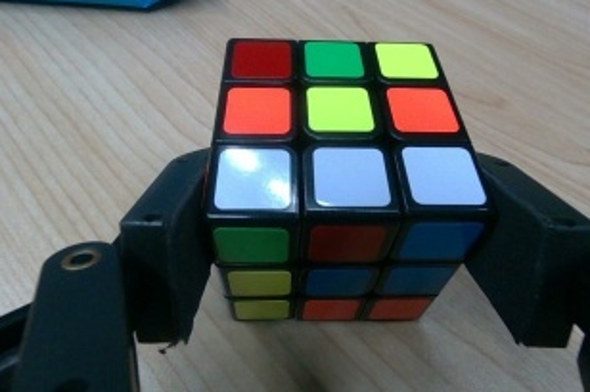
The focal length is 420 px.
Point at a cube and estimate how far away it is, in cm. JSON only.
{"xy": [345, 171], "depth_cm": 7.5}
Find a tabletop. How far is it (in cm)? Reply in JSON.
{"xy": [33, 125], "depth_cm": 16.2}
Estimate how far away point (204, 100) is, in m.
0.175
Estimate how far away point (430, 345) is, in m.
0.116
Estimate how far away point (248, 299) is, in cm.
9.5
